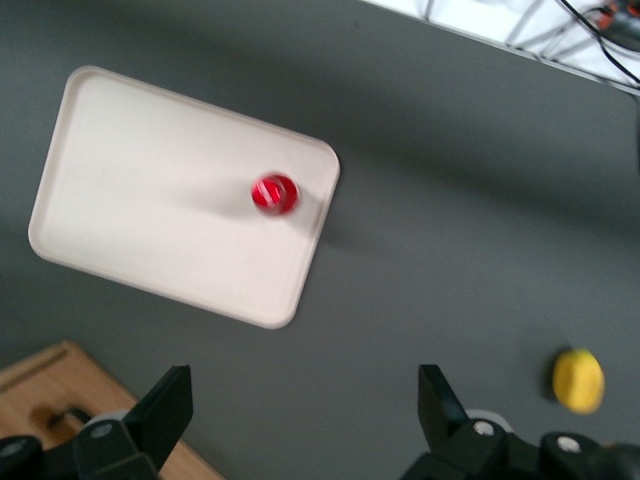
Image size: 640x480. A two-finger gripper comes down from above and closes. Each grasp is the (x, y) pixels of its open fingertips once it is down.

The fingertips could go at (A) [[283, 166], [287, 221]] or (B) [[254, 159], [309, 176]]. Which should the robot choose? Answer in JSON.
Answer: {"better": "A", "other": "misses"}

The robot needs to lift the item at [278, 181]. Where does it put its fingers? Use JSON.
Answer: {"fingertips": [[263, 220], [287, 168]]}

